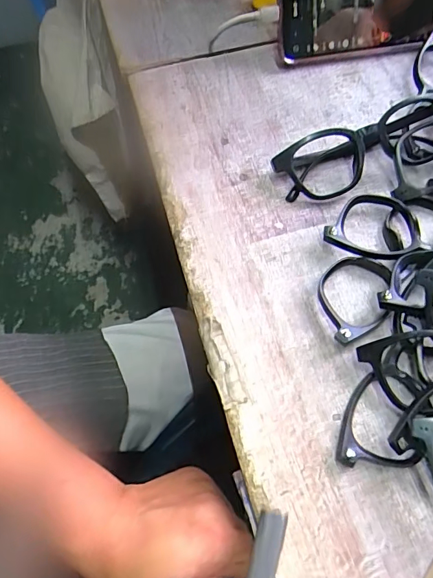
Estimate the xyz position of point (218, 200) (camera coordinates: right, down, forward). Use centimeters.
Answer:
(0.2, -6.5, 32.8)

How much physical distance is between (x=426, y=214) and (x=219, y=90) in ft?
0.64

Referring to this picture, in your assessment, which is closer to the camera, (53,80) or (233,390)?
(233,390)

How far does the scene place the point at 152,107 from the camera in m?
0.36

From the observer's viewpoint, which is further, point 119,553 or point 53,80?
point 53,80

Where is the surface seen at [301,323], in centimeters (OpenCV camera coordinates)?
(5.5, 2.2, 28.8)

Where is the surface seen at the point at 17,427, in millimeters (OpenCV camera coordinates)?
(-121, 84, 283)

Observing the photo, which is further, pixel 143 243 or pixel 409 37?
pixel 143 243

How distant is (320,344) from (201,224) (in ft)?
0.38

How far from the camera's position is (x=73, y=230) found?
1179 millimetres

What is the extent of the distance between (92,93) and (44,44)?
1.750 ft

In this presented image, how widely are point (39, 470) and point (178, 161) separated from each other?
8.94 inches

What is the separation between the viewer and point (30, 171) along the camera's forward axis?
49.62 inches

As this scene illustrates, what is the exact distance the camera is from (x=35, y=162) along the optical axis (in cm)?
125.4

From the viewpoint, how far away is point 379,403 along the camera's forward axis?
268 millimetres

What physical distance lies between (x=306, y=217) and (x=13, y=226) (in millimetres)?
1049

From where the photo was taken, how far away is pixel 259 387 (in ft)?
0.90

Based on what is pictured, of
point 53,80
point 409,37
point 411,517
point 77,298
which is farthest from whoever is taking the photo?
point 77,298

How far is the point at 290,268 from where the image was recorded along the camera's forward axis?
0.997ft

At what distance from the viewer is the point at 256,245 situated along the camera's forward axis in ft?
1.02

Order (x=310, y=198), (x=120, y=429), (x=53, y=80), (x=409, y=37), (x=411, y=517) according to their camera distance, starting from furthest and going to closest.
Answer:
(x=53, y=80) → (x=120, y=429) → (x=409, y=37) → (x=310, y=198) → (x=411, y=517)

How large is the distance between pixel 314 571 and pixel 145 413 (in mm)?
280

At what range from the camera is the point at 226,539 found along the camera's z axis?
10.02 inches
